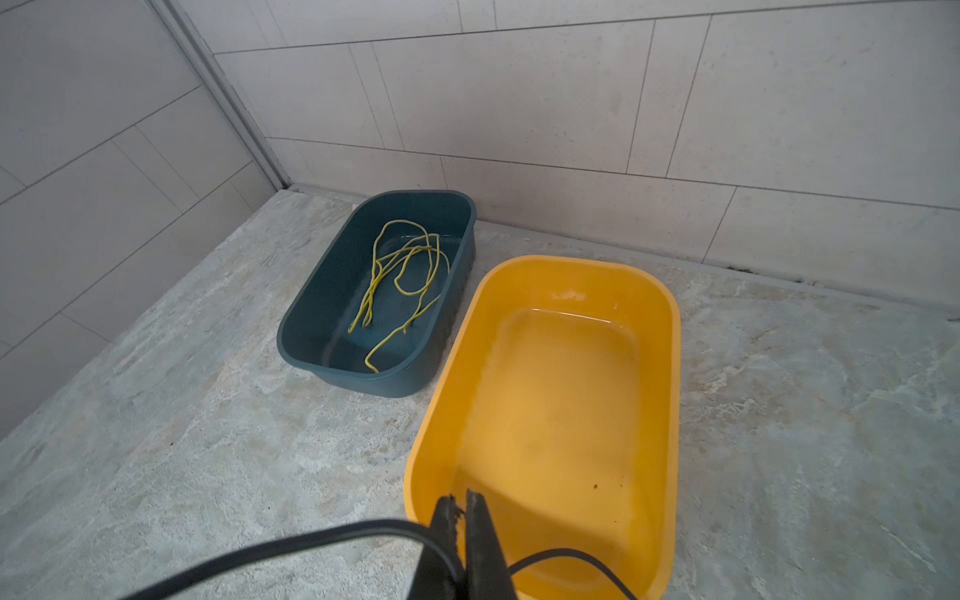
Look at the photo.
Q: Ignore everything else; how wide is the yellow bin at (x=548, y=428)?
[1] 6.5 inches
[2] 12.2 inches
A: 1
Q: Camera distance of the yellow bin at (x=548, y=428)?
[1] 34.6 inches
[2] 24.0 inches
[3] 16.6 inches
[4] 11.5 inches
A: 4
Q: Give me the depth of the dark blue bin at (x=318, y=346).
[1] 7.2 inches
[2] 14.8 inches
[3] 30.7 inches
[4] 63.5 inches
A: 2
